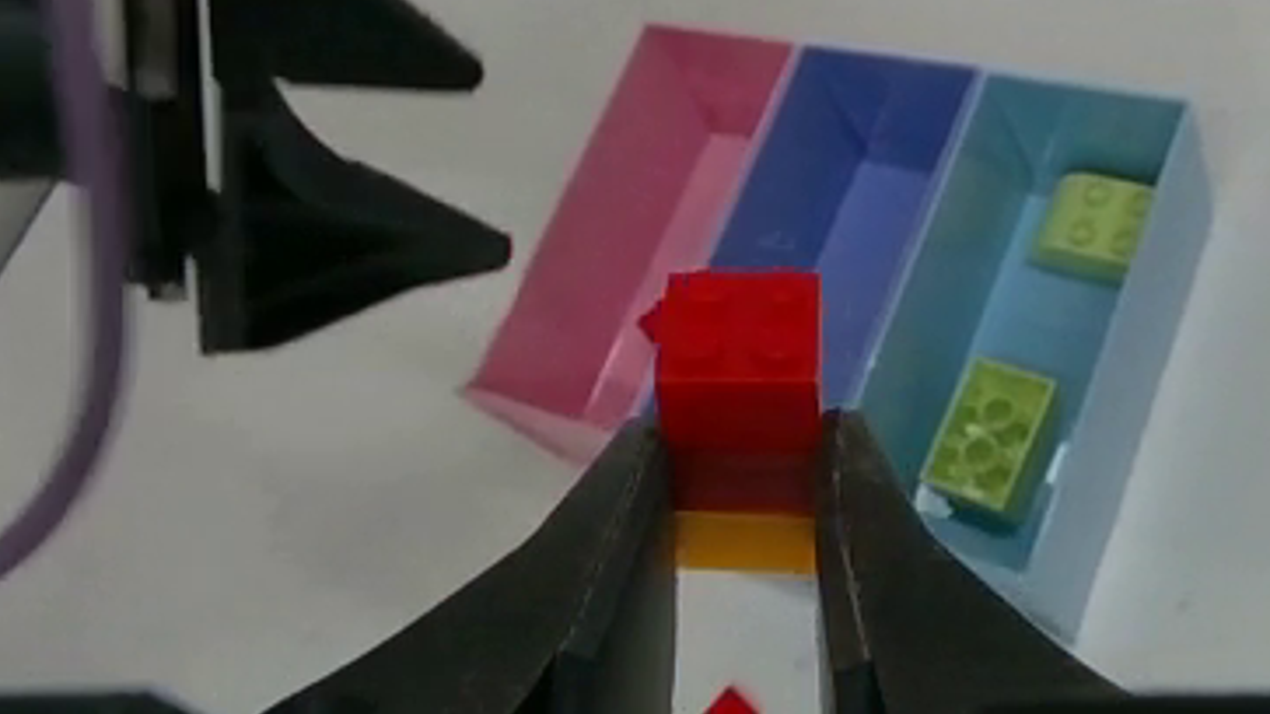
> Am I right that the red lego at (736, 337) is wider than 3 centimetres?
no
